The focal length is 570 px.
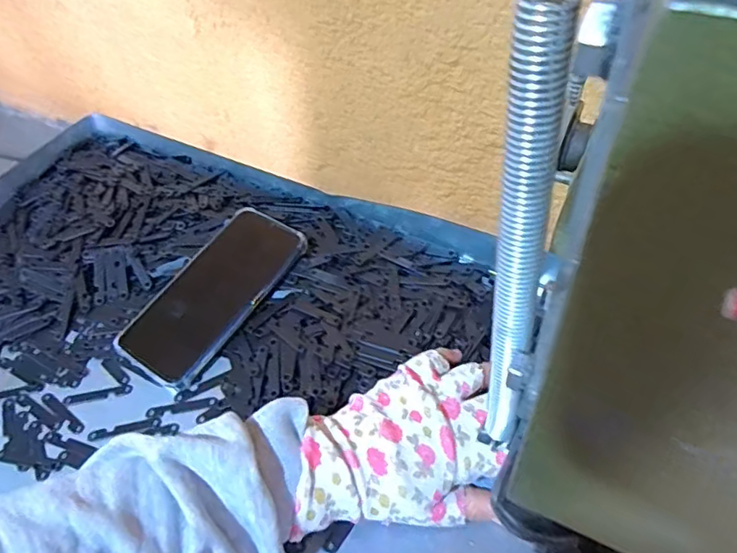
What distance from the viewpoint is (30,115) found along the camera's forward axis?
79.14 inches

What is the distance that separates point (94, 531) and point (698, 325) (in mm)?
286

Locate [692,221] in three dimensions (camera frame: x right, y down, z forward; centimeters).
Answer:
(3.8, -0.6, 6.7)

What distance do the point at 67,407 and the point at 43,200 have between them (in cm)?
24.7

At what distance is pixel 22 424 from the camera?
1.408 ft

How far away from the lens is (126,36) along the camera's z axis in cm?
163.9

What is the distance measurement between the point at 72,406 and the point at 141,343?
68mm

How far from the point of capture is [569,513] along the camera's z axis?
12.7 centimetres

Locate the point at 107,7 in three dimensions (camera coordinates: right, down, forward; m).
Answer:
(-0.723, -0.745, 1.585)

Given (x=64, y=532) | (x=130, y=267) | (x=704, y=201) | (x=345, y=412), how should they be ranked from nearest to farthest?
(x=704, y=201), (x=64, y=532), (x=345, y=412), (x=130, y=267)

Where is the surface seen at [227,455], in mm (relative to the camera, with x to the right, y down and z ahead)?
(-74, 94, 299)

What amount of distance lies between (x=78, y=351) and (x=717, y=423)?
483 mm

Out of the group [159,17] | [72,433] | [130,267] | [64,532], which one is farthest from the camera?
[159,17]

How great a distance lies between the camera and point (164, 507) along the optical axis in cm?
29.1

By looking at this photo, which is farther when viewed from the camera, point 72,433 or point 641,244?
point 72,433

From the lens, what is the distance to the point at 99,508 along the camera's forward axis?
10.92 inches

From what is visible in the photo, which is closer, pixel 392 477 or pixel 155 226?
pixel 392 477

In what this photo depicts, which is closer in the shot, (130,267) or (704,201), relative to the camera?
(704,201)

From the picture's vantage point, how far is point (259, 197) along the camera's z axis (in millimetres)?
550

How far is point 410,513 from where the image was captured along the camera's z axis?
334mm

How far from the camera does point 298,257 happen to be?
48.6cm

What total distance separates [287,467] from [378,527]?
0.286ft
